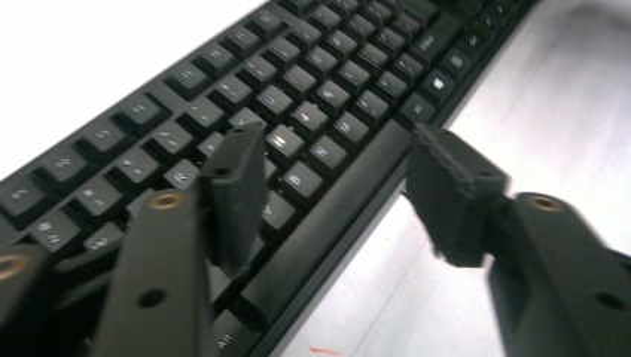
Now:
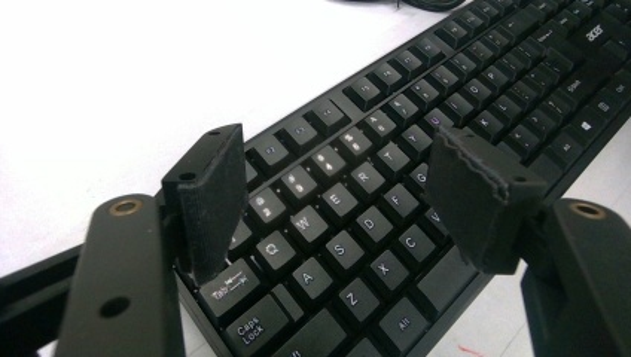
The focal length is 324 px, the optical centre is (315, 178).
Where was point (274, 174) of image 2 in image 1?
[74, 191]
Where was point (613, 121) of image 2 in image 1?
[468, 75]
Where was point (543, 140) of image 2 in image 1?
[394, 105]
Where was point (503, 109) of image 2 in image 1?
[350, 77]
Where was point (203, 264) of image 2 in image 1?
on the gripper
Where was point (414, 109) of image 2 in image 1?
[247, 90]
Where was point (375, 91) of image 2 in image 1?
[201, 76]
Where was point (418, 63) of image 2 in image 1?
[254, 38]
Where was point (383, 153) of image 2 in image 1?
[207, 147]
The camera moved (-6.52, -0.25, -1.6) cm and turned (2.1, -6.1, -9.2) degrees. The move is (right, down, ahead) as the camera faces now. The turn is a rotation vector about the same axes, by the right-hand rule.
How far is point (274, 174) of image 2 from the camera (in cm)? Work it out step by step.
In image 1: (74, 191)
Lens distortion: small
Corrected for the turn = (74, 191) rotated by (-2.1, 6.1, 9.2) degrees = (124, 168)
Parallax in x = 124 - 274 = -150 px
Pixels from centre = 124 - 315 = -191 px
Depth = (focal length * move right - pixels from centre * move ahead) / parallax = (324 * (-6.52) - (-191) * (-1.6)) / (-150) = (-2112.48 - 305.6) / (-150) = -2418.08 / (-150) = 16.1 cm
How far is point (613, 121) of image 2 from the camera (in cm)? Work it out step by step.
In image 1: (468, 75)
Lens distortion: small
Corrected for the turn = (468, 75) rotated by (-2.1, 6.1, 9.2) degrees = (525, 112)
Parallax in x = 525 - 613 = -88 px
Pixels from centre = 525 - 315 = 210 px
Depth = (focal length * move right - pixels from centre * move ahead) / parallax = (324 * (-6.52) - 210 * (-1.6)) / (-88) = (-2112.48 - (-336)) / (-88) = -1776.48 / (-88) = 20.2 cm
